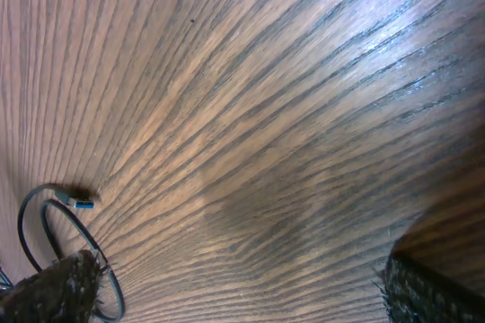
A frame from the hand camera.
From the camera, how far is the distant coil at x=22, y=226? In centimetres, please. approximately 34.5 cm
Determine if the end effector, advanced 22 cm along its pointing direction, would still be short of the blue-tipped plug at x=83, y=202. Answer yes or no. no
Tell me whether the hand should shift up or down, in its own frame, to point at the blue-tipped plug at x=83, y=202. down
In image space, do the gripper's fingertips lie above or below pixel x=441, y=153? below
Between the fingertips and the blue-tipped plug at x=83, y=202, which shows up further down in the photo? the fingertips
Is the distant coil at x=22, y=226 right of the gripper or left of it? left
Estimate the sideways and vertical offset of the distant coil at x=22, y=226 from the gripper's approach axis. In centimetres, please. left: 27.1 cm, then down: 14.4 cm
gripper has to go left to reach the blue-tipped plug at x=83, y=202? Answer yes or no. yes
